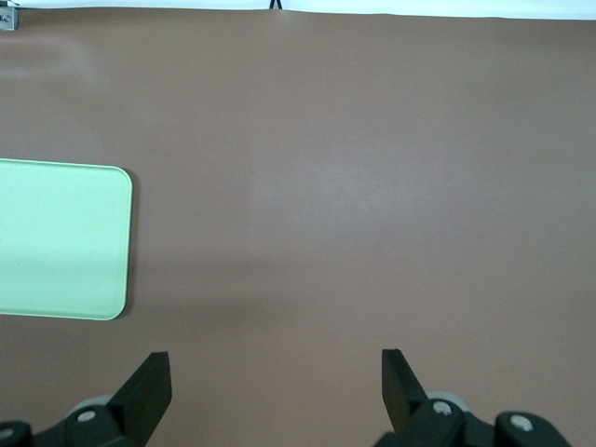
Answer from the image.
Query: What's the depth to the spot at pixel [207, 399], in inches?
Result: Approximately 25.0 inches
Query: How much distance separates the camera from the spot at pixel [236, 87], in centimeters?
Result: Approximately 62.4 centimeters
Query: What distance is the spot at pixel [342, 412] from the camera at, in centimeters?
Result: Approximately 63.8 centimeters
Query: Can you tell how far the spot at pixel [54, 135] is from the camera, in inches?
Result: Approximately 24.5 inches
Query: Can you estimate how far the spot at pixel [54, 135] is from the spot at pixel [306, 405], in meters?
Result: Approximately 0.649 meters
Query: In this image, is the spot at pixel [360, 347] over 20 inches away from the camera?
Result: Yes
